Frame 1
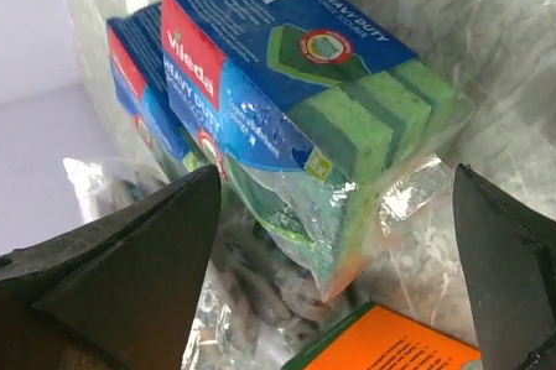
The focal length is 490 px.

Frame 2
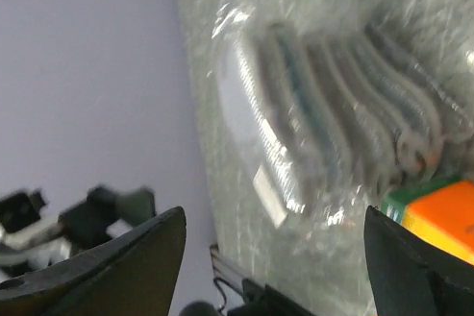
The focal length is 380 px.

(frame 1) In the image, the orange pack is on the right.
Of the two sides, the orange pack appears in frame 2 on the right.
